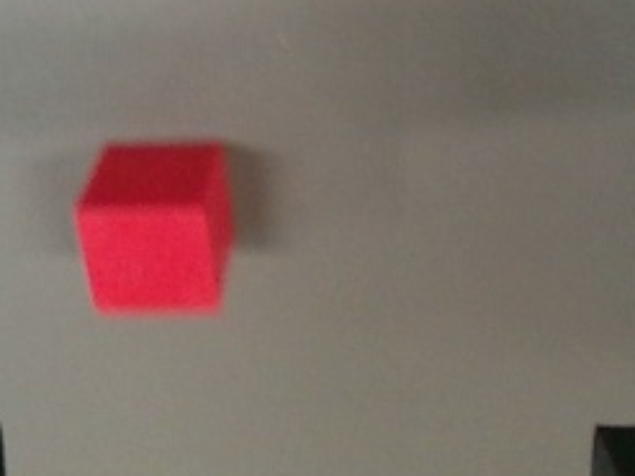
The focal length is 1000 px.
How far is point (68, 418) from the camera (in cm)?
34.1
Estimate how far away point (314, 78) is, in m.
0.278
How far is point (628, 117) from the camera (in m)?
0.279
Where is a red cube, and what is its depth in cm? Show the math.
Pixel: (152, 209)
Endpoints: (152, 146), (156, 310)
Size in the image = √((156 − 152)² + (310 − 146)²) = 164 px
True size ≈ 4.6 cm
Depth = focal length × true size / size in the image = 1000 × 4.6 / 164 = 28.0 cm
